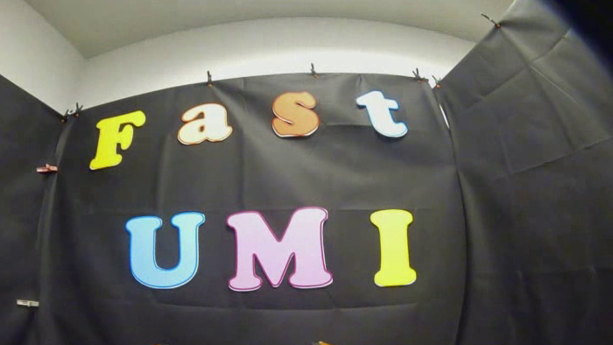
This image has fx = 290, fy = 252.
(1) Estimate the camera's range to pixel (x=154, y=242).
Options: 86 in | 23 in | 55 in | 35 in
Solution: 35 in
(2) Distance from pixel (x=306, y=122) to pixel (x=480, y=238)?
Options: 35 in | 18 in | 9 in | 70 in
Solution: 35 in
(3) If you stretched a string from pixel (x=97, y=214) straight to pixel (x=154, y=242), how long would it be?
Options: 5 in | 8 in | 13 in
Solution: 13 in
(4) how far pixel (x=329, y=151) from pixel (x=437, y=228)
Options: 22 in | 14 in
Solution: 22 in
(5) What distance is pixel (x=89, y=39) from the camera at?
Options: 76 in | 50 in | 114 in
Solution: 76 in
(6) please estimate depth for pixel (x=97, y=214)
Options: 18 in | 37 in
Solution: 37 in
